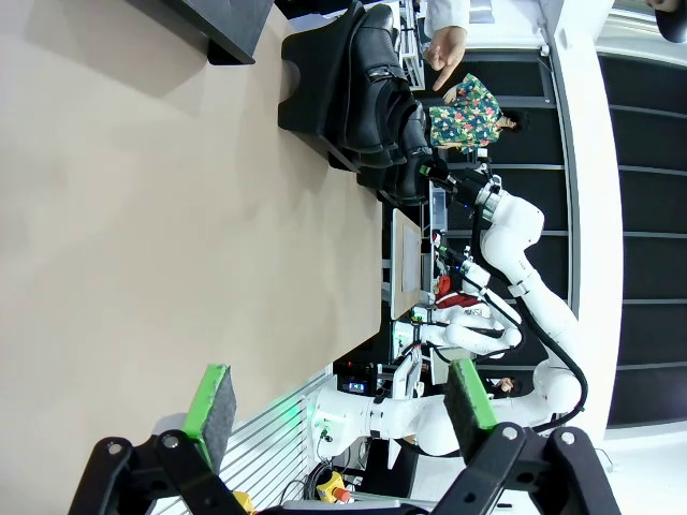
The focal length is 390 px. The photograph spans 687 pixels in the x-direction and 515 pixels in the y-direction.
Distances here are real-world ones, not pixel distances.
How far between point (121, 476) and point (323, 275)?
2.104 feet

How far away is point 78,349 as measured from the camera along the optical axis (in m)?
0.233

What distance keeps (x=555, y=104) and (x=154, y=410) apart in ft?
17.560

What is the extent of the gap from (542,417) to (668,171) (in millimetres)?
4588

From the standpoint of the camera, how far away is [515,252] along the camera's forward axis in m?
0.828

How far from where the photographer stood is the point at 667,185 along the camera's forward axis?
345.8 cm

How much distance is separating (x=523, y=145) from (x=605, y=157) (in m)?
1.097

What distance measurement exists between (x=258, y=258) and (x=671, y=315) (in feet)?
17.065

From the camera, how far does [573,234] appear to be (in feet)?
13.532

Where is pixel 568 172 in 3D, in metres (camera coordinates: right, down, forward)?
(2.766, -1.119, 4.136)

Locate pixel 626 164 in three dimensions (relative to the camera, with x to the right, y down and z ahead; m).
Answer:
(3.367, -1.173, 3.655)

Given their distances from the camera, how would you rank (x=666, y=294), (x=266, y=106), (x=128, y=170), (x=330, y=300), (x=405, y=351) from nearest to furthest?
(x=128, y=170) < (x=266, y=106) < (x=330, y=300) < (x=405, y=351) < (x=666, y=294)

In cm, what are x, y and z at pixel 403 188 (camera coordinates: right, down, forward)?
(15.0, -18.7, 95.1)

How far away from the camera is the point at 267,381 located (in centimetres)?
51.1

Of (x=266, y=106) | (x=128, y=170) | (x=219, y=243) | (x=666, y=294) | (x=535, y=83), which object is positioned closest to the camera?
(x=128, y=170)

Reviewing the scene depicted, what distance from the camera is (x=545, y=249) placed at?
4407 mm

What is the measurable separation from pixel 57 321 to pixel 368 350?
1.922 metres

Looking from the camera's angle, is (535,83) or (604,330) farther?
(535,83)

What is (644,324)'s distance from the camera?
12.114 feet

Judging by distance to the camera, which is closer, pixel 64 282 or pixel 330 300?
pixel 64 282

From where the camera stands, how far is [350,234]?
2.891 ft

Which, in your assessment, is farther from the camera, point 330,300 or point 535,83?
point 535,83

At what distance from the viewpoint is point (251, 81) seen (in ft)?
1.502
